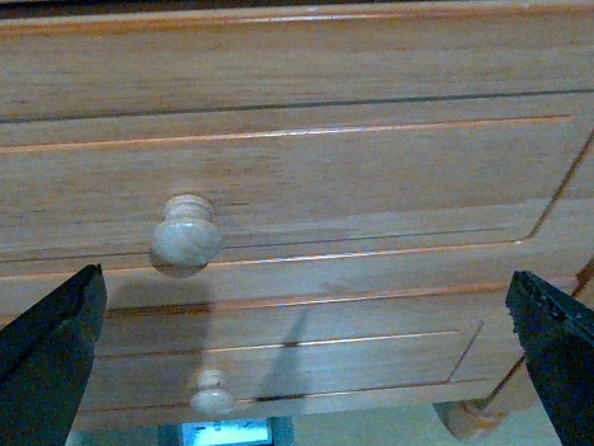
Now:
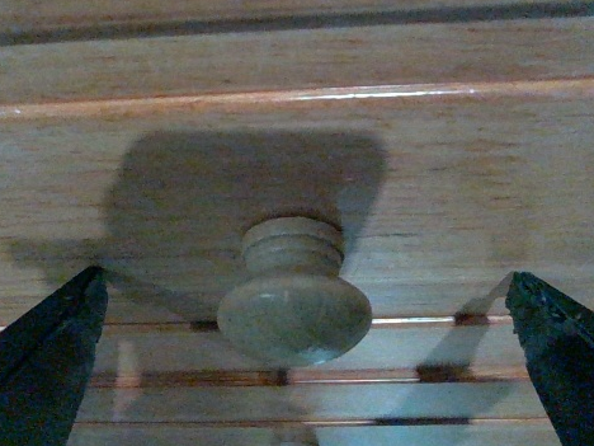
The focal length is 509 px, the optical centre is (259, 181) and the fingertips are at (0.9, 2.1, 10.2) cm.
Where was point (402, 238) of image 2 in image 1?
[241, 205]
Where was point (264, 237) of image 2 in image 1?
[172, 204]
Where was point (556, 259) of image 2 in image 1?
[322, 216]
